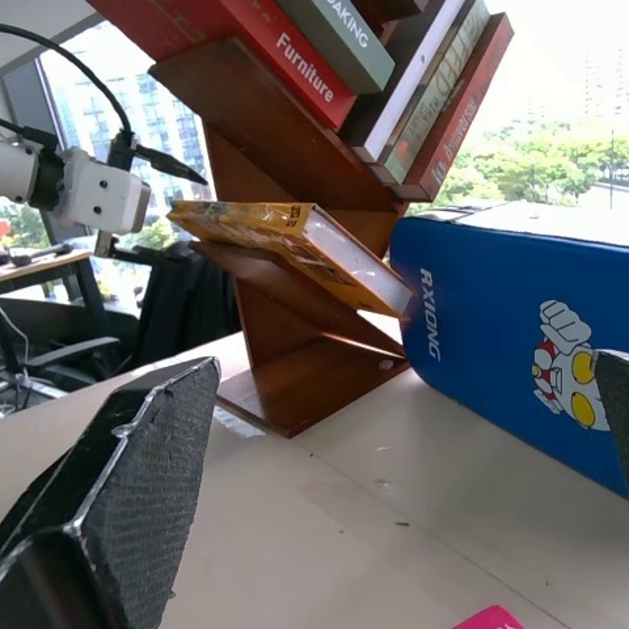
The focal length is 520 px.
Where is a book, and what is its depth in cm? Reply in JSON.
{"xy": [292, 229], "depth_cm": 36.8}
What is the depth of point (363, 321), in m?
0.556
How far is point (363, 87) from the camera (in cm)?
45.0
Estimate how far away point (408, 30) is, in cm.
47.6
